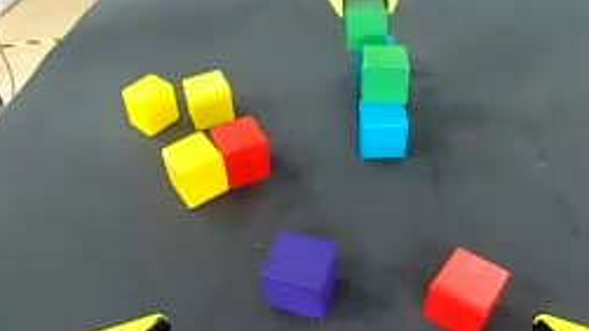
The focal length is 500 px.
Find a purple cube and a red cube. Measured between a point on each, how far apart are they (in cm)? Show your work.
Purple cube: at (299, 278), depth ≈ 22.7 cm
Red cube: at (465, 294), depth ≈ 22.0 cm
Gap across the image ≈ 7.8 cm
Depth gap = 22.7 - 22.0 = 0.7 cm
Total distance = √(gap across the image² + depth gap²) = √(7.8² + 0.7²) = 7.8 cm
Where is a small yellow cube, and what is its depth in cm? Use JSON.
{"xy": [149, 97], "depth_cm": 33.8}
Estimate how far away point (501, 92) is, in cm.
39.4
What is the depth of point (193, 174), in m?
0.284
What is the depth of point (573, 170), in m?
0.324
